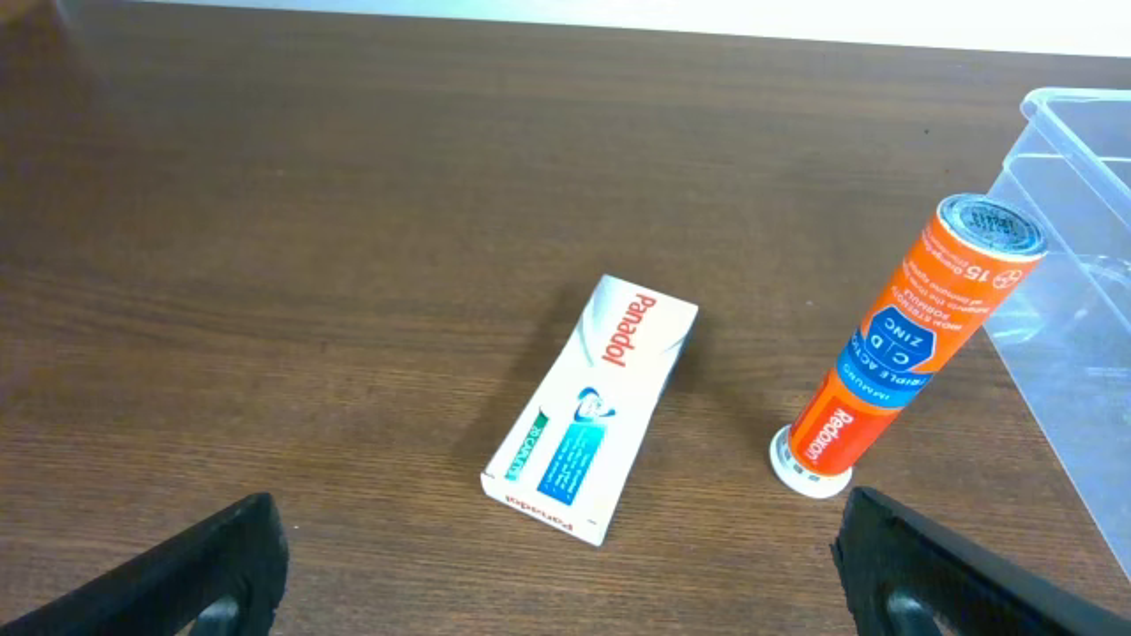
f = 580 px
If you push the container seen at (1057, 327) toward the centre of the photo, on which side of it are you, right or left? right
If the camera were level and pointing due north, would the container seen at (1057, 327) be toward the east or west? east
